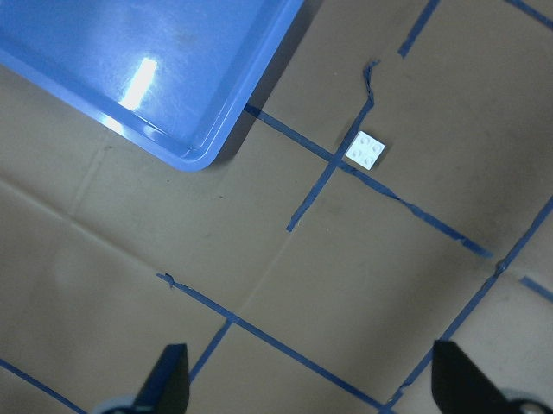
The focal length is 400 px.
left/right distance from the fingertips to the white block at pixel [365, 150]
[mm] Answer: 85 millimetres to the right, approximately.
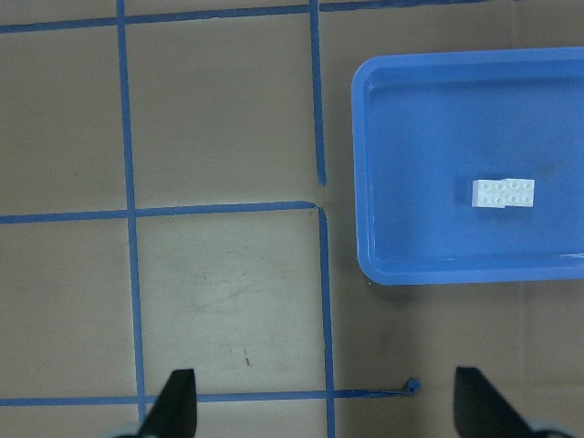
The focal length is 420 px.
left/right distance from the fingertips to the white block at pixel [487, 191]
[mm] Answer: 212 millimetres to the right, approximately.
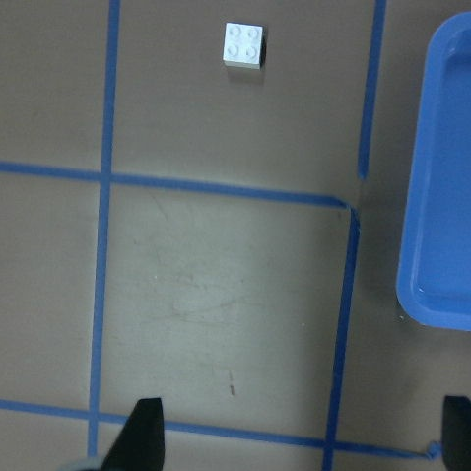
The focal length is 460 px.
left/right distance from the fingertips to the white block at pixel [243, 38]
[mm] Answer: 37 millimetres to the left, approximately.
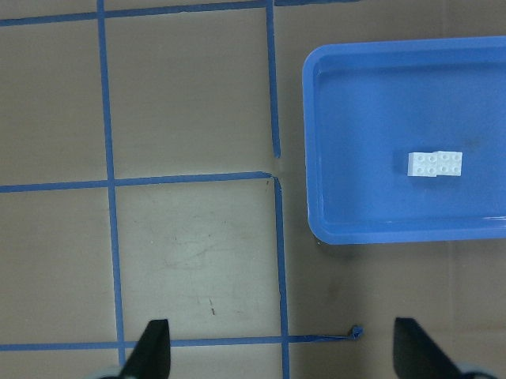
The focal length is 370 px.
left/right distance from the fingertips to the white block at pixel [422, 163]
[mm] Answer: 211 millimetres to the right, approximately.
